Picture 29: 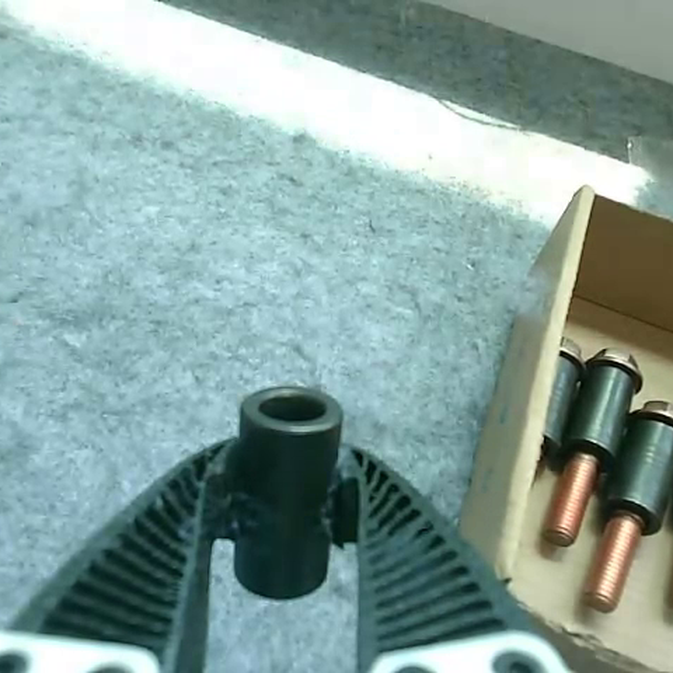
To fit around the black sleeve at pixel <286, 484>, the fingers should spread 1.8 centimeters.
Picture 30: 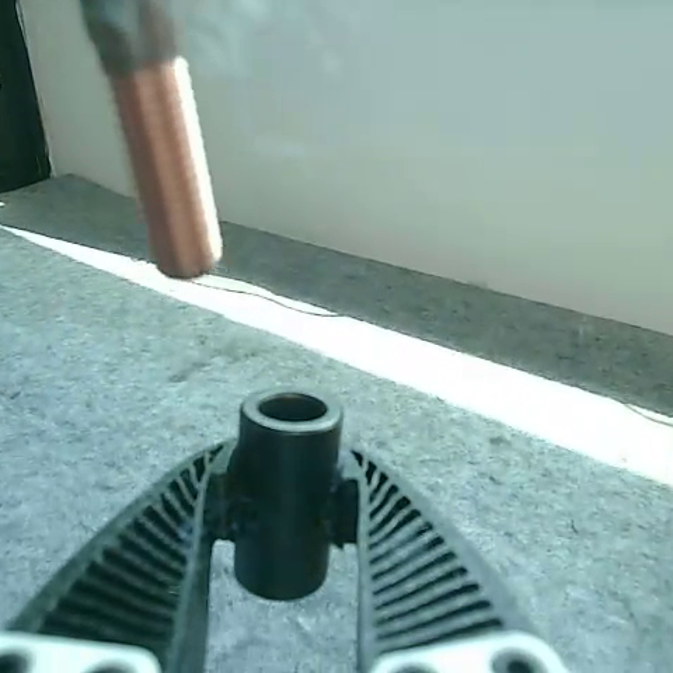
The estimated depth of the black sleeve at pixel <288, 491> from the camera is 11.2 centimeters.
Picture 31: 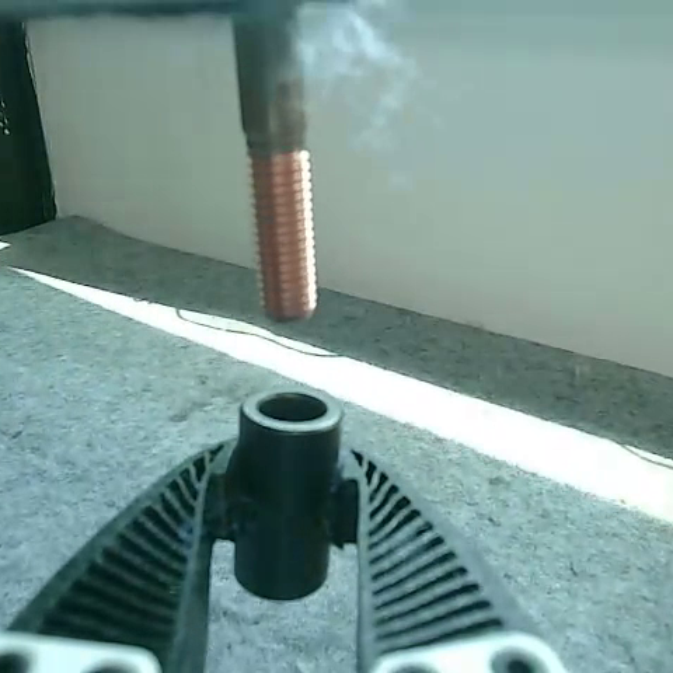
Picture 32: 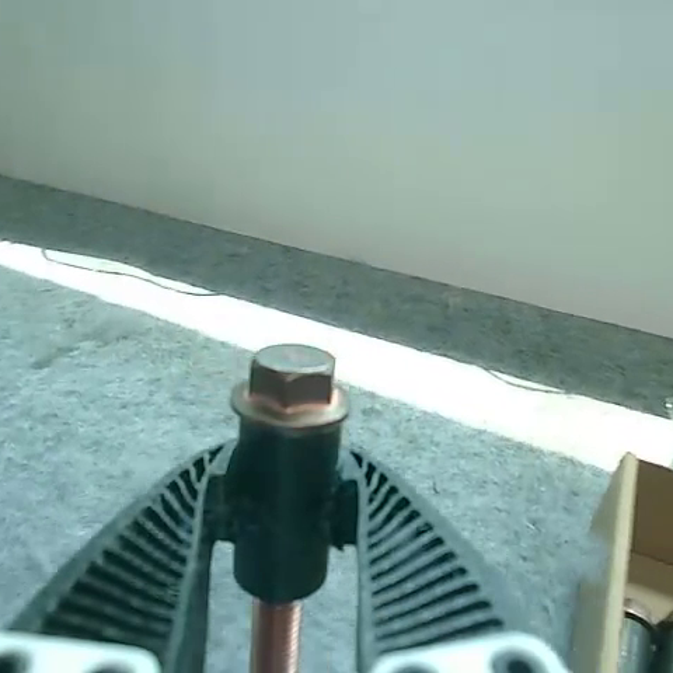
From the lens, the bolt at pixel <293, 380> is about 10.5 centimeters away.
